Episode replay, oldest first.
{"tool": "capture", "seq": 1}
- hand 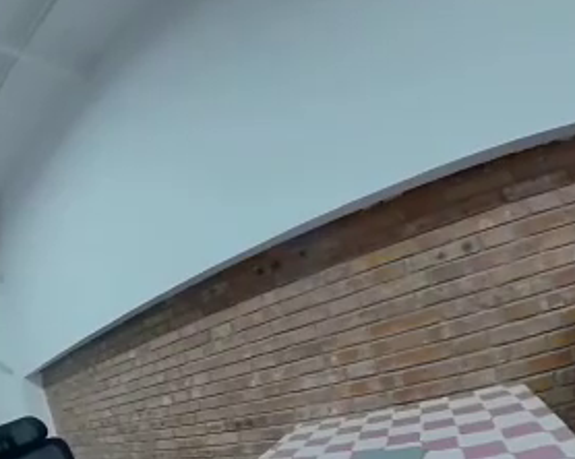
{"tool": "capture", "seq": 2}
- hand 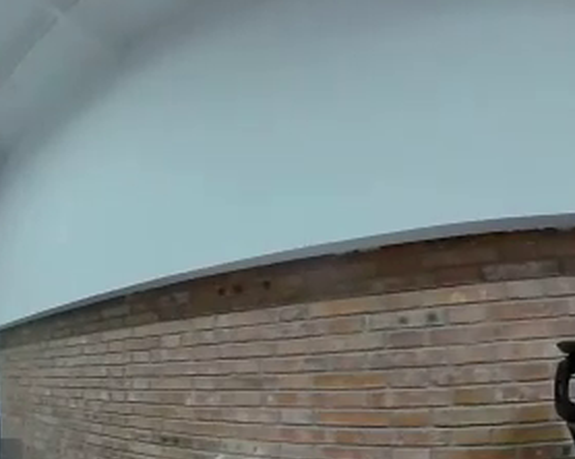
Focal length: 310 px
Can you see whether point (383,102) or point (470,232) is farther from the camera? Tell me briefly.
Point (383,102) sits farther back.
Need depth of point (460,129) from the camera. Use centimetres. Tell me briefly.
Point (460,129) sits about 90 centimeters away.
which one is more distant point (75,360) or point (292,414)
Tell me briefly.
Point (75,360) is farther.
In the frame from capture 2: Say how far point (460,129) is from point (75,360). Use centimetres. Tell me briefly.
About 197 centimeters, straight-line.
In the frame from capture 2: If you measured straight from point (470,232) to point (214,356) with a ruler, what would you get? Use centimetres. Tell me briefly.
Around 94 centimeters.
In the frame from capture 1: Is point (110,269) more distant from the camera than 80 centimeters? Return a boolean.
True
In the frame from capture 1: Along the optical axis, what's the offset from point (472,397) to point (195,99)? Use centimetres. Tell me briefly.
Point (195,99) is 61 centimeters farther back.
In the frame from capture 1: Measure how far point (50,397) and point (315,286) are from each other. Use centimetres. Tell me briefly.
Around 241 centimeters, point to point.
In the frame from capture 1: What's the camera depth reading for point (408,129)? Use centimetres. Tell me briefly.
Its depth is about 96 centimeters.
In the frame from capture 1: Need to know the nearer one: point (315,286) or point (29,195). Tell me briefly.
Point (315,286), it seems.
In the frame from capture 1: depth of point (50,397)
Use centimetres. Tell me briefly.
About 189 centimeters from the camera.
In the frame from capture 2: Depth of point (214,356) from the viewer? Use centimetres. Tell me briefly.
Roughly 107 centimeters from the viewpoint.
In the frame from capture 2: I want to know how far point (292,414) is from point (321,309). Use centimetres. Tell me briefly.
It's about 36 centimeters.
